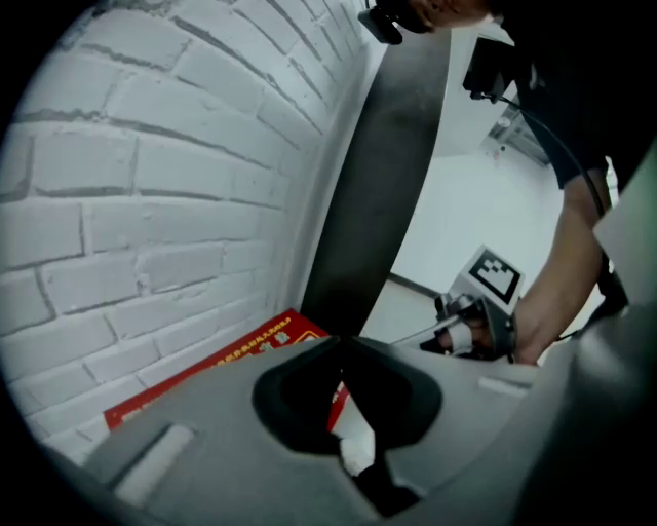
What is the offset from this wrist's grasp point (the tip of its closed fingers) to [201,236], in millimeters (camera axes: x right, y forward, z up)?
(-183, 61, 89)

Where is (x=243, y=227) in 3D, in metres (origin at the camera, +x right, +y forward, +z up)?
(-0.142, 0.229, 0.059)

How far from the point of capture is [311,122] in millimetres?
245

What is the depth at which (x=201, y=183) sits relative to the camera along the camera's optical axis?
144 mm

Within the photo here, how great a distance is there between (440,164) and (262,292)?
3304 mm

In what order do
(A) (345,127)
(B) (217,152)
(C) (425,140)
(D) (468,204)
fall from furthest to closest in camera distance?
1. (D) (468,204)
2. (A) (345,127)
3. (C) (425,140)
4. (B) (217,152)

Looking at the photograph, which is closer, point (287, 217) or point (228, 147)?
point (228, 147)

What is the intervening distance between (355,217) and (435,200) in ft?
8.63

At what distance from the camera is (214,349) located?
0.24 meters

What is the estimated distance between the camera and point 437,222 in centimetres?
212.1

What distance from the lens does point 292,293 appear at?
15.94 inches

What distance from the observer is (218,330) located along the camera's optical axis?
0.803ft

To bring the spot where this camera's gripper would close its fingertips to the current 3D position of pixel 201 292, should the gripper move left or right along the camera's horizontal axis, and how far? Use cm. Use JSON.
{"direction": "left", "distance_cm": 20.8}

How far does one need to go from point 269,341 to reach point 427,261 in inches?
97.29

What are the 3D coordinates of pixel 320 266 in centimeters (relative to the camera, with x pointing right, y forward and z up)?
(-2.8, 40.0, -0.8)

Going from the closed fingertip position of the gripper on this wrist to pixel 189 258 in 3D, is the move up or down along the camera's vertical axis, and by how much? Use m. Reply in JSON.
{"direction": "up", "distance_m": 0.060}

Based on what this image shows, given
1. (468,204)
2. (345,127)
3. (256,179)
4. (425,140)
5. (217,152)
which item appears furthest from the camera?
(468,204)

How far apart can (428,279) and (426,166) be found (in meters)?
2.26

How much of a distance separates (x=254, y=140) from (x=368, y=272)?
1.098 feet

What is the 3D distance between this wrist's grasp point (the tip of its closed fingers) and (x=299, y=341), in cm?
17.8

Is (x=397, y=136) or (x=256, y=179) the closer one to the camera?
(x=256, y=179)

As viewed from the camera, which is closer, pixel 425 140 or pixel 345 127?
pixel 425 140

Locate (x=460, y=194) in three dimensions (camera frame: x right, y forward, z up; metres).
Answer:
(2.121, 1.991, 1.136)

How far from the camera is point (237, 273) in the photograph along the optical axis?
0.824 ft

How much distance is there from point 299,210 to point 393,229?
214 mm

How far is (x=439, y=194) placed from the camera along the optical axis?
214.2cm

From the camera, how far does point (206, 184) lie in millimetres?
151
